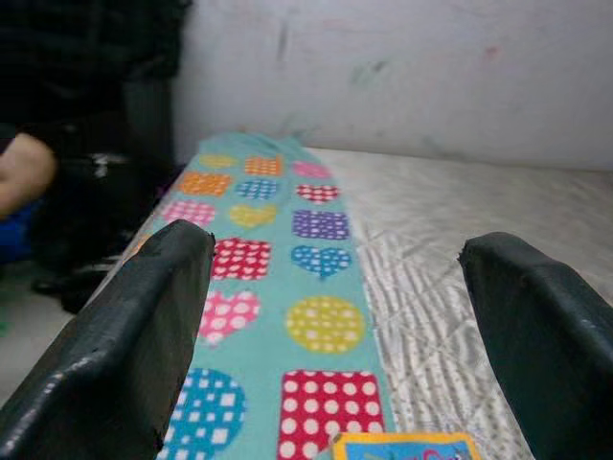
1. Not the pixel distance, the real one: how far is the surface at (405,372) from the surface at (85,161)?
~1.011 metres.
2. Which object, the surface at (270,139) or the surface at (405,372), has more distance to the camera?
The surface at (270,139).
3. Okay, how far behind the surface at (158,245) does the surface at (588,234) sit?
~0.926 metres.
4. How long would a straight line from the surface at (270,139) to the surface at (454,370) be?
~1.007 metres.
